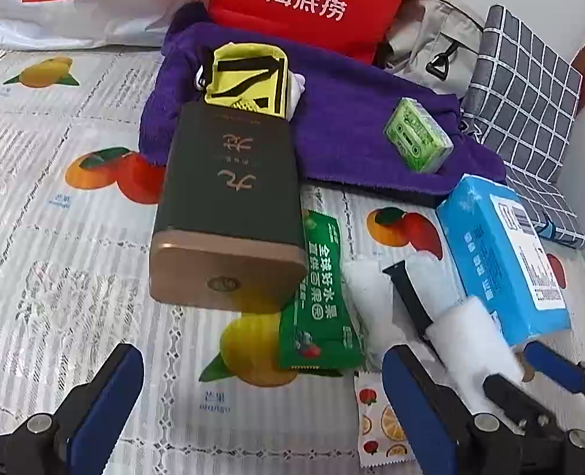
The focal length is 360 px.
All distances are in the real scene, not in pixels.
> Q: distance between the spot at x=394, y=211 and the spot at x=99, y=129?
The real-world distance between the spot at x=394, y=211 and the spot at x=99, y=129 is approximately 27.1 centimeters.
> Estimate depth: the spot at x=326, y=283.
Measured from the camera, the spot at x=326, y=283 is 24.7 centimeters away.
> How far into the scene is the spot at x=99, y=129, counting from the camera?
The spot at x=99, y=129 appears at a camera distance of 26.4 centimeters.
